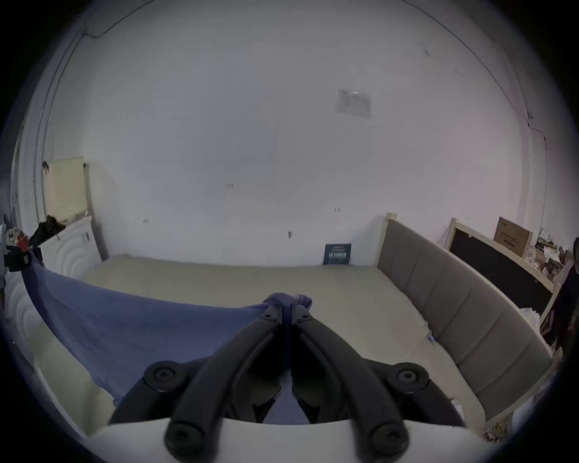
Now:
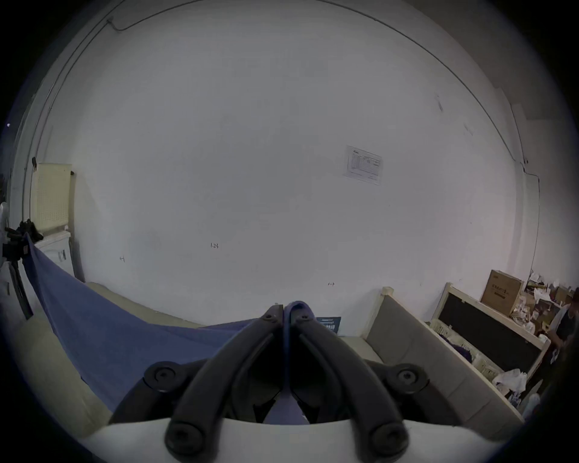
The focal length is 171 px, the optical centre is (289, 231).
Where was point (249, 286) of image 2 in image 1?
[264, 217]
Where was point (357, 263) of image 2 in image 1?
[359, 190]
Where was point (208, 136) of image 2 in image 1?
[213, 97]
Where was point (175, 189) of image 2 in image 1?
[189, 145]
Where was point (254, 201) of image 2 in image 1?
[260, 142]
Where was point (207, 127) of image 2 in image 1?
[211, 90]
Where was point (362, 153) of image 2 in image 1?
[350, 94]
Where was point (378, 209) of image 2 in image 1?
[372, 141]
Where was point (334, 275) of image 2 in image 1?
[339, 202]
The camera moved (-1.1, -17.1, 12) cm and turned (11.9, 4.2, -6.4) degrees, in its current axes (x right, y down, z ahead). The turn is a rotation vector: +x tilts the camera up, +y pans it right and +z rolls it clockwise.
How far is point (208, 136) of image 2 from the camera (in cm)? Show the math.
In image 1: (213, 97)
Lens distortion: too large to triangulate
Depth by eye ≈ 66.3 cm
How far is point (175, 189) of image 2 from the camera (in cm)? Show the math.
In image 1: (189, 145)
Lens distortion: too large to triangulate
Depth by eye ≈ 68.6 cm
